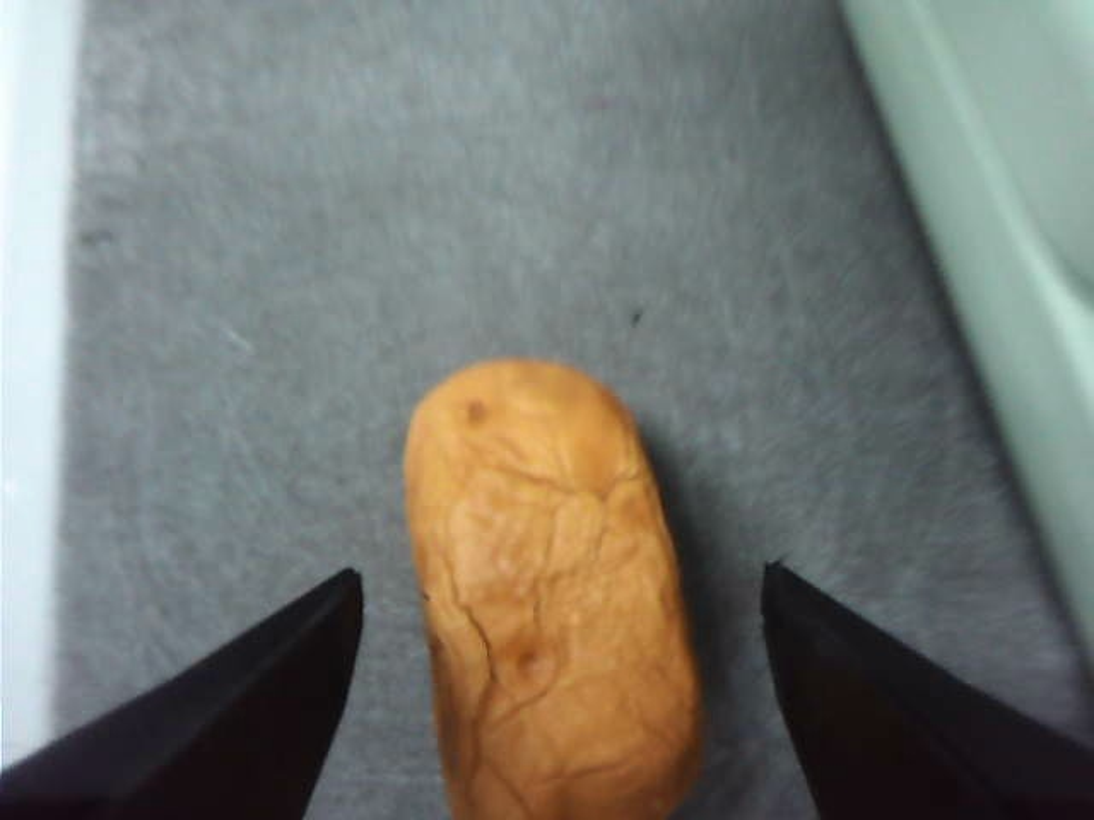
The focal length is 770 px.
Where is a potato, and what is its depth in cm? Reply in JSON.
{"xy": [551, 590], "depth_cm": 12.8}
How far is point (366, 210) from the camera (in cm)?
20.8
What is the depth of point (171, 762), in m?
0.073
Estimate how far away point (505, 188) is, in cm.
21.0
